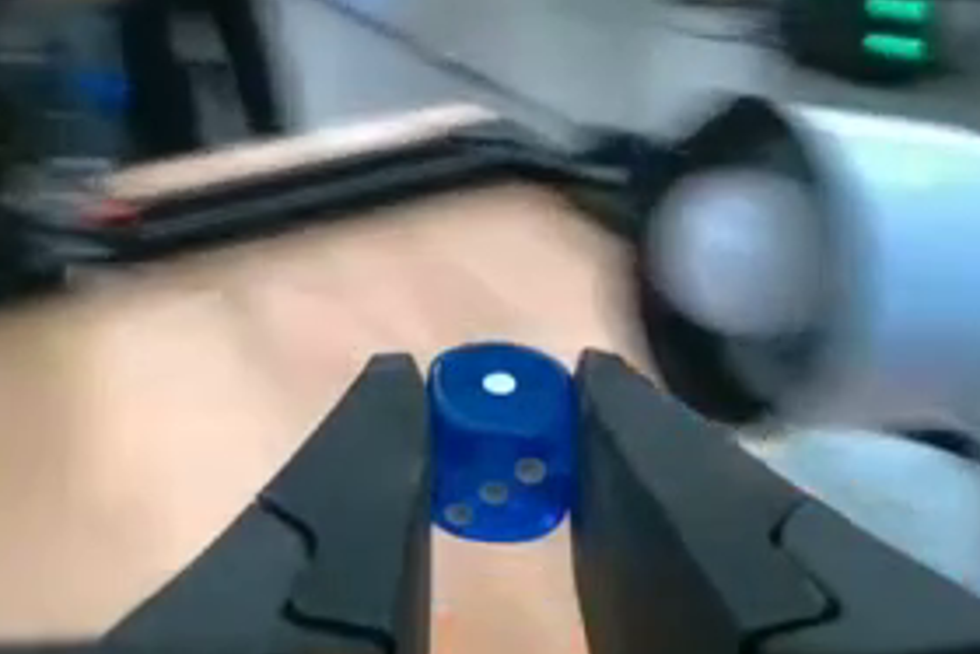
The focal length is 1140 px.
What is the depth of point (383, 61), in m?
3.972
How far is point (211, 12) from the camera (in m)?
2.231
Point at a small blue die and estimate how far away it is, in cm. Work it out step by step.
Pixel: (495, 442)
Edge pixels: (502, 344), (502, 543)
Apparent span = 543 - 344 = 199 px
Physical span ≈ 1.8 cm
Depth = focal length · physical span / apparent span = 1140 · 1.8 / 199 = 10.3 cm
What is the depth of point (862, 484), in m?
0.451
